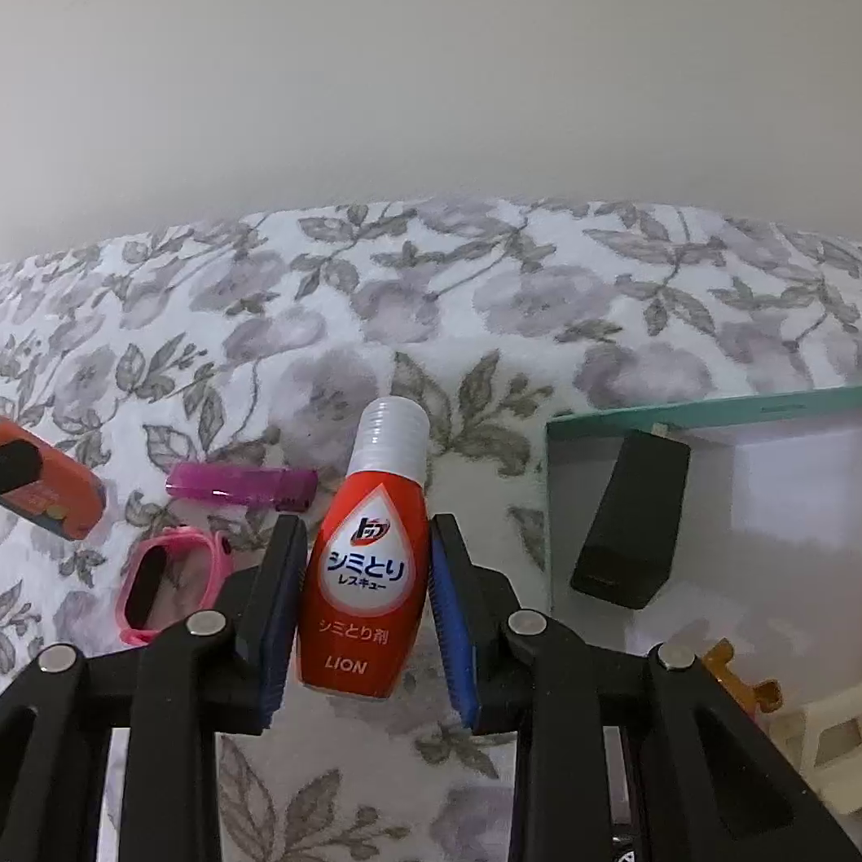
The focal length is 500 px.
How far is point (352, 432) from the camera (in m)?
0.238
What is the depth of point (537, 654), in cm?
7.0
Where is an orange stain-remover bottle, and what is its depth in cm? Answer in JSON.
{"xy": [366, 578], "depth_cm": 10.0}
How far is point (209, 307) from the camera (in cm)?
33.8
